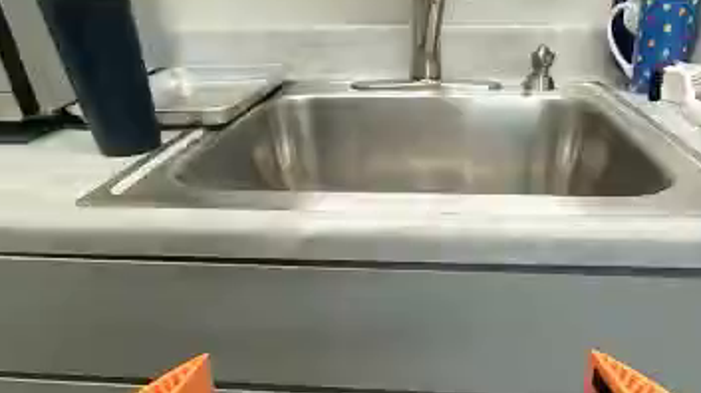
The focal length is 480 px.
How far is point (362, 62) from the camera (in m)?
0.90
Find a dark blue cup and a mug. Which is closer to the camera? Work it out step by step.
Dark blue cup: at (92, 24), depth ≈ 48.2 cm
Mug: at (670, 14), depth ≈ 68.9 cm
Comparison: 48.2 < 68.9
Answer: dark blue cup
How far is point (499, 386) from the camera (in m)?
0.47
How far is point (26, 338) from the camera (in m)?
0.49
